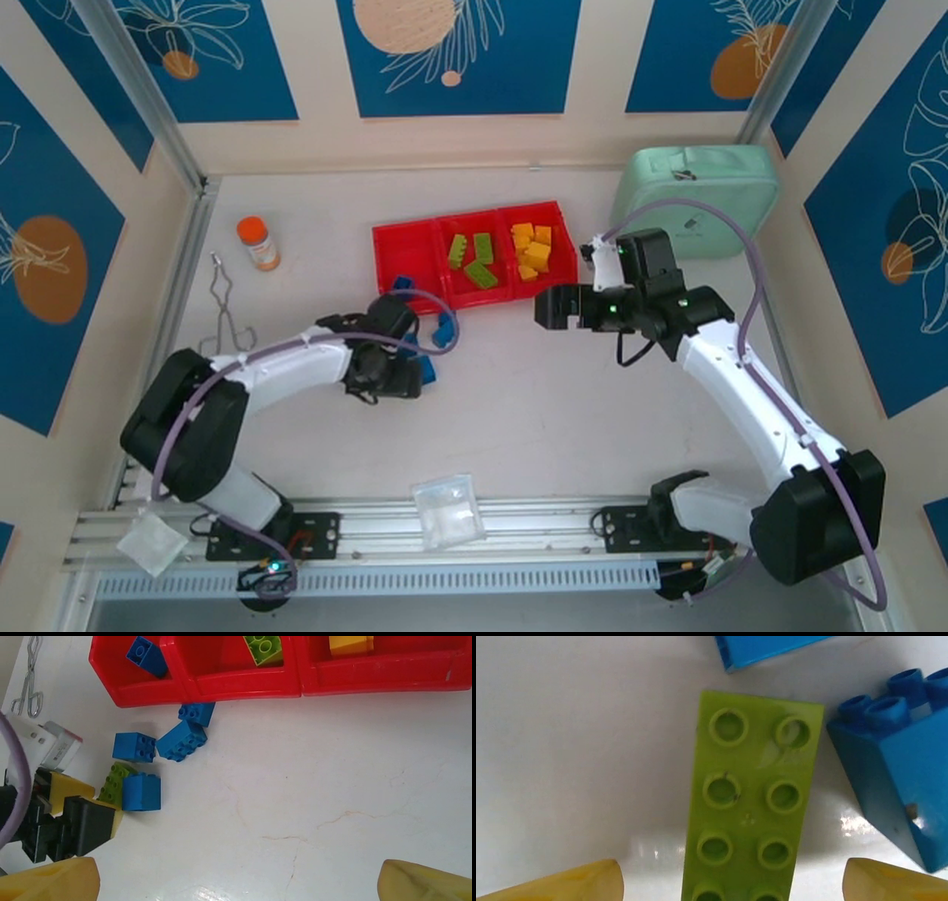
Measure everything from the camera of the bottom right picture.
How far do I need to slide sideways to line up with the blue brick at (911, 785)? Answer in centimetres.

4.2 cm to the right, roughly.

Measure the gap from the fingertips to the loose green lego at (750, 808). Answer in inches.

approx 1.0 in

